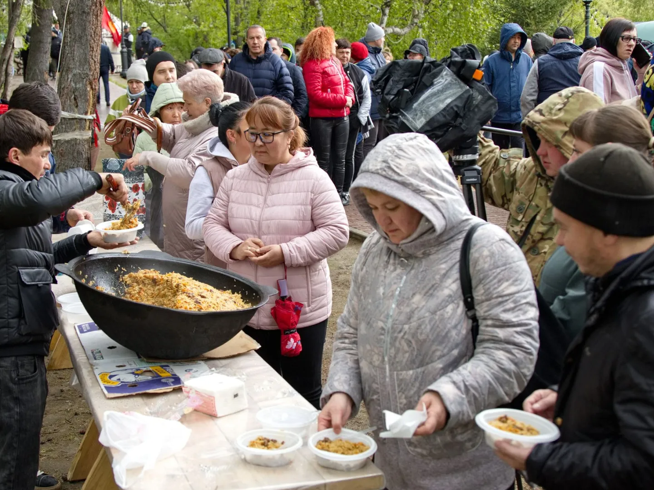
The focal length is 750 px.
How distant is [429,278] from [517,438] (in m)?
0.59

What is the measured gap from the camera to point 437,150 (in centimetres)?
219

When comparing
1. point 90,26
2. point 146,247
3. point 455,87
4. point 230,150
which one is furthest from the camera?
point 90,26

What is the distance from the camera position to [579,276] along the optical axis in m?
2.38

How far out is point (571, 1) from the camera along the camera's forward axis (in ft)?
78.2

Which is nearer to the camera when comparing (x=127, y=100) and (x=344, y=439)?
(x=344, y=439)

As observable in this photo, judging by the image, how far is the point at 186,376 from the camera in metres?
2.73

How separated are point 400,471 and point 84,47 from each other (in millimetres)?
6157

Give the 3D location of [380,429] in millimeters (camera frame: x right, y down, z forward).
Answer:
(164, 564, 2293)

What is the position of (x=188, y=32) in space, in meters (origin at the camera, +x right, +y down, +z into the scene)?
(-4.96, -7.59, 26.69)

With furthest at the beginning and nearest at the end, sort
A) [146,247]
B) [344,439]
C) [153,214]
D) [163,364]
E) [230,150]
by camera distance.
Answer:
[153,214], [146,247], [230,150], [163,364], [344,439]

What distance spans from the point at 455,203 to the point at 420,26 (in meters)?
17.1

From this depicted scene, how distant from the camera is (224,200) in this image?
360 centimetres

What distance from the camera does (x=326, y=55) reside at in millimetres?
8558

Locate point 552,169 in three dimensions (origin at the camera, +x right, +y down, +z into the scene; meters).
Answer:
(0.83, -0.28, 2.78)

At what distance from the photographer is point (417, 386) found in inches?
85.5

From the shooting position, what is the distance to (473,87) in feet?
11.2

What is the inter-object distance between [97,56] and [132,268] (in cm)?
477

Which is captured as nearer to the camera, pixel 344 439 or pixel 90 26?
pixel 344 439

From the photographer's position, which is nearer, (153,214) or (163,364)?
(163,364)

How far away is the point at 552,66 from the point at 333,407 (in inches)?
258

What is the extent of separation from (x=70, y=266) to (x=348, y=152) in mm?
6885

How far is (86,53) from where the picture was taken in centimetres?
725
